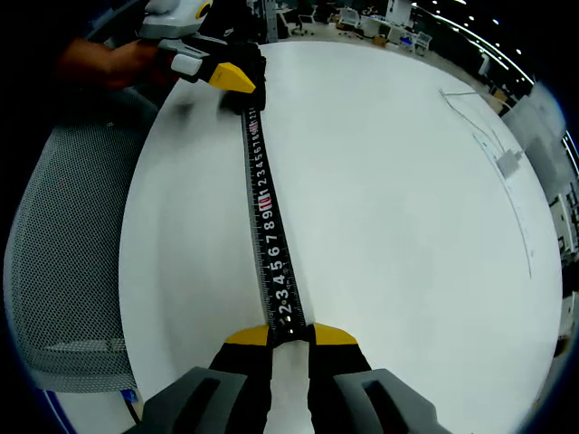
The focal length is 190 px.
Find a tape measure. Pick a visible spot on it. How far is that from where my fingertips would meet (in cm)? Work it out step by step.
Where the fingertips would meet: pixel (296, 318), depth ~ 12.5 cm
Tape measure: pixel (282, 303), depth ~ 11.0 cm
Ahead = object depth - fingertip depth = 11.0 - 12.5 = -1.5 cm
Right of the fingertips ~ -0.9 cm
Down from the fingertips ~ -1.8 cm
Distance = sqrt(ahead**2 + right**2 + down**2) = sqrt((-1.5)**2 + (-0.9)**2 + (-1.8)**2) = 2.5 cm
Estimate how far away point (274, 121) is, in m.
0.191
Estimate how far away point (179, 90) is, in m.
0.250
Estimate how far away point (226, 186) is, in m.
0.164
